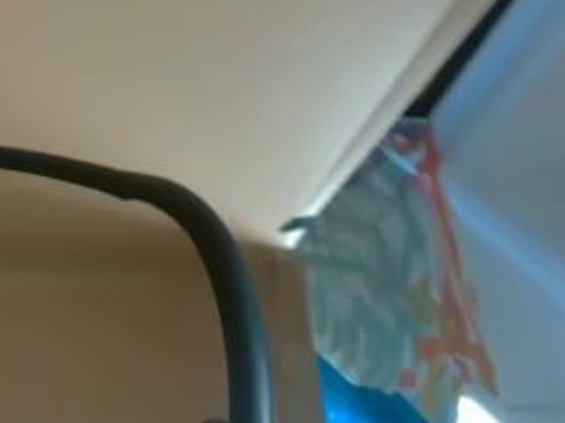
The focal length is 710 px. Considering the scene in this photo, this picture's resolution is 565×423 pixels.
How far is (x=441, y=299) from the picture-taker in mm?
2567

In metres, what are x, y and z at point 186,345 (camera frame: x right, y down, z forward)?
(-0.140, 0.195, 1.026)

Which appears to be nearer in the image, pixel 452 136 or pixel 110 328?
pixel 110 328

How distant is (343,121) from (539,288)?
6.619 ft

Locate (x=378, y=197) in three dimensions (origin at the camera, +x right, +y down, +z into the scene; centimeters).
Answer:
(36.3, -5.4, 271.9)

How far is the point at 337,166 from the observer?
0.84m

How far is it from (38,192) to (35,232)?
110 mm

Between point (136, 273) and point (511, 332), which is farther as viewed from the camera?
point (511, 332)

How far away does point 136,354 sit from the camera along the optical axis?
1.00 meters

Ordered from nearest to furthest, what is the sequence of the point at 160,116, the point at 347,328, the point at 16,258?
the point at 160,116 → the point at 16,258 → the point at 347,328

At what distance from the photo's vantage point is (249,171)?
0.83m

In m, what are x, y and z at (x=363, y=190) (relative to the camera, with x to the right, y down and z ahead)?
(0.306, -0.080, 2.728)

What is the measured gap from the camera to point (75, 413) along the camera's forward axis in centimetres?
94.7

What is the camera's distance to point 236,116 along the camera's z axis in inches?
28.44

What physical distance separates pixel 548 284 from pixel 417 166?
665 millimetres

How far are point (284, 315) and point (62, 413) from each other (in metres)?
0.35

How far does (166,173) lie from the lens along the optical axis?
81.0 cm

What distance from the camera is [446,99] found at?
2.96 meters

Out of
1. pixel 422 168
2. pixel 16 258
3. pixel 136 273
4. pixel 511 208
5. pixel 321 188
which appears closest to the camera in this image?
pixel 321 188

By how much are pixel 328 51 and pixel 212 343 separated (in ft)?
1.77

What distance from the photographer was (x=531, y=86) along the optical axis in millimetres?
2493

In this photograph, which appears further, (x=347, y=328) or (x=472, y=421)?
(x=347, y=328)

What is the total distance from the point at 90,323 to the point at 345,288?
5.165 feet
